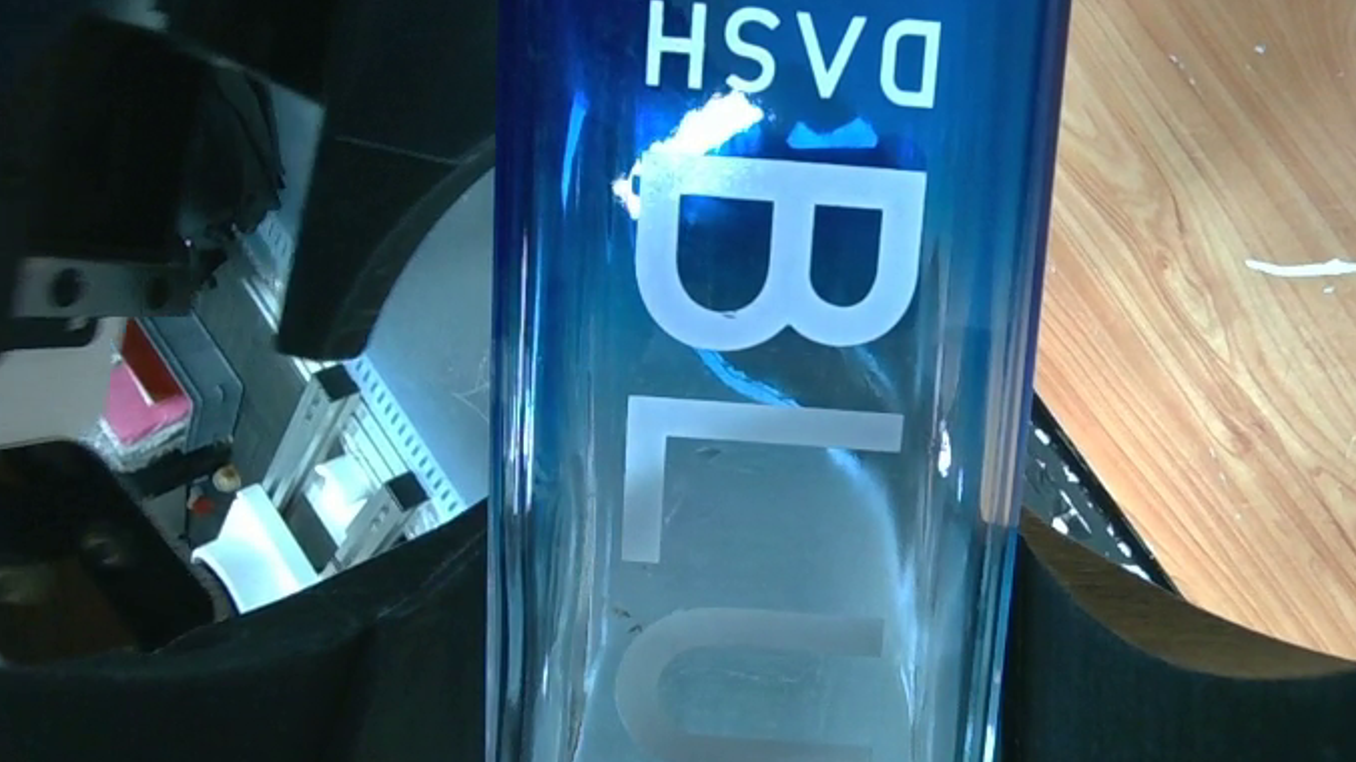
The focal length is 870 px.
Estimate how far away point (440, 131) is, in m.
0.16
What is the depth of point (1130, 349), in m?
0.33
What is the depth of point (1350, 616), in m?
0.32
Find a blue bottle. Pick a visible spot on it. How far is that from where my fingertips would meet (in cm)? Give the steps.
Where the fingertips would meet: at (757, 473), depth ~ 14.9 cm
Blue bottle: at (785, 45), depth ~ 8.0 cm
Forward = object depth - fingertip depth = 8.0 - 14.9 = -6.9 cm
Right of the fingertips ~ 0.5 cm
Down from the fingertips ~ -4.9 cm
Straight-line distance = sqrt(forward**2 + right**2 + down**2) = sqrt((-6.9)**2 + 0.5**2 + (-4.9)**2) = 8.5 cm
